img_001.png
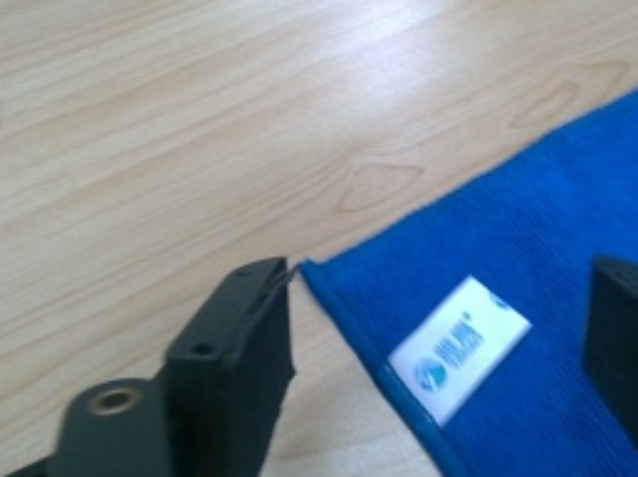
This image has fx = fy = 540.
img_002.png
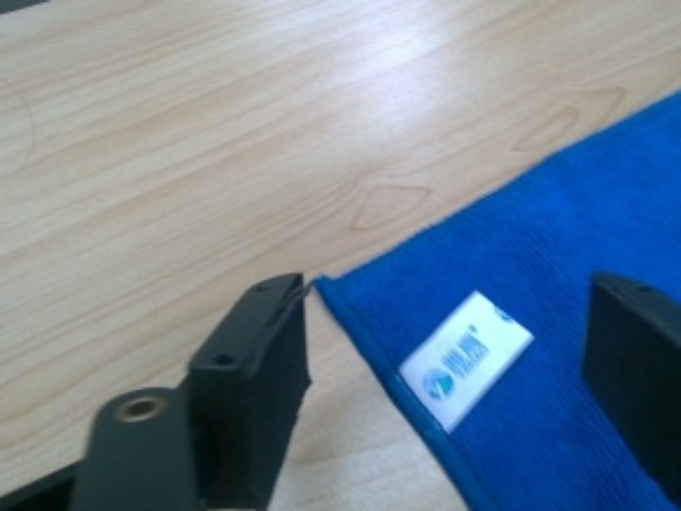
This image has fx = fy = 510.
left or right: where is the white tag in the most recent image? right
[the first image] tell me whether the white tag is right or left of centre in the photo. right
